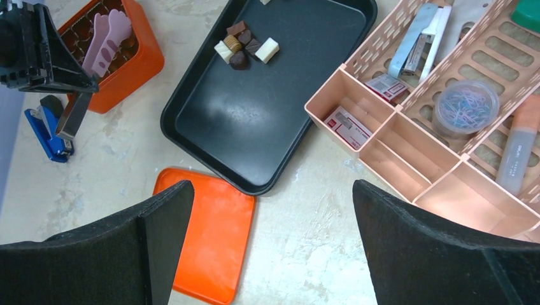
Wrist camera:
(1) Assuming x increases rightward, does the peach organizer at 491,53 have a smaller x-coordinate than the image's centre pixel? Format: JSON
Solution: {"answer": "no"}
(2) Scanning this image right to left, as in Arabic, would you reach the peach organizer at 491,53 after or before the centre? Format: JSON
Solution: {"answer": "before"}
